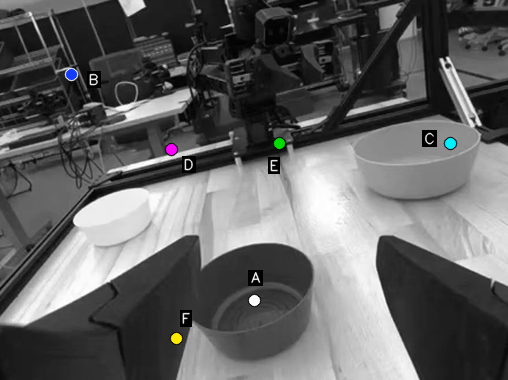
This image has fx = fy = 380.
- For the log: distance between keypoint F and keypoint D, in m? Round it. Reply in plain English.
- Just about 2.7 metres.
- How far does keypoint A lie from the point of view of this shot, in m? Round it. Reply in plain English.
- Somewhere near 0.4 metres.
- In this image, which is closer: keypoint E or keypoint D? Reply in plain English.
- Should be keypoint E.
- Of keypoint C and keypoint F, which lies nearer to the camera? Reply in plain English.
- Keypoint F is nearer.
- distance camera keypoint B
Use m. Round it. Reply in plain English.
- It's 4.0 metres away.
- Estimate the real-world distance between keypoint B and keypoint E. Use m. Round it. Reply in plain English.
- About 4.0 metres apart.
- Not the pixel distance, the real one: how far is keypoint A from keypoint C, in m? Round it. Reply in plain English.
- 0.4 metres or so.
